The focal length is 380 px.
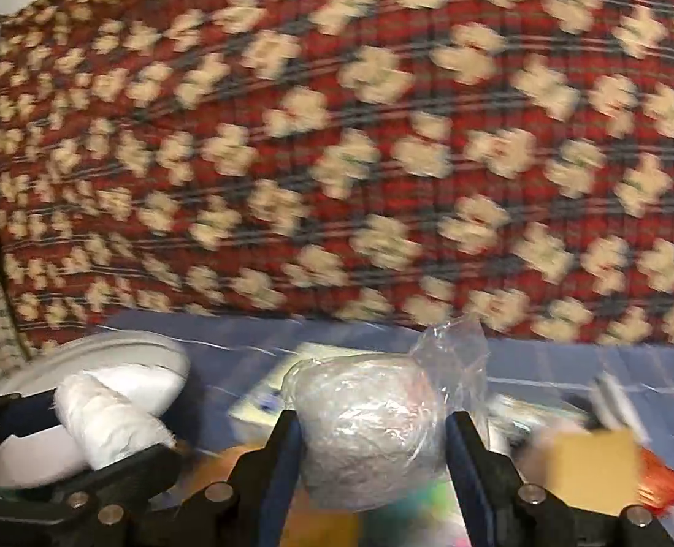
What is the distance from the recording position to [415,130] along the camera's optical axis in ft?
1.337

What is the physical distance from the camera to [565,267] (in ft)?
1.384

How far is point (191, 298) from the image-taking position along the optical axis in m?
0.608

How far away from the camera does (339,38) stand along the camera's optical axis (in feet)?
1.287

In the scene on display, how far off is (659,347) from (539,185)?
0.304 metres

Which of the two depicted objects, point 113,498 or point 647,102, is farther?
point 647,102

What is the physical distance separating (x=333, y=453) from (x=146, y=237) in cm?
57.1

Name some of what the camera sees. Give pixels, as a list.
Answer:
- clear plastic bag (368, 434)

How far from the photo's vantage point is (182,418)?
347mm

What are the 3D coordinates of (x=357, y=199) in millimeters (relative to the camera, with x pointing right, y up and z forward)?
(24, 90, 456)

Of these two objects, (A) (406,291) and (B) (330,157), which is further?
(A) (406,291)

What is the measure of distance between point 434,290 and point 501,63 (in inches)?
11.89

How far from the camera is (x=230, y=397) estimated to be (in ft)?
1.254

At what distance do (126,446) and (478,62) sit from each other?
45.4 centimetres

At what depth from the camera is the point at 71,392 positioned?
0.445ft

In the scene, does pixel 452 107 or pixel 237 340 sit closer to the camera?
pixel 452 107

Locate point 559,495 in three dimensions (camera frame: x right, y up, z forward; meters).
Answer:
(0.123, -0.121, 0.155)

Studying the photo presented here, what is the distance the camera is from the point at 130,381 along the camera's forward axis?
39.9cm
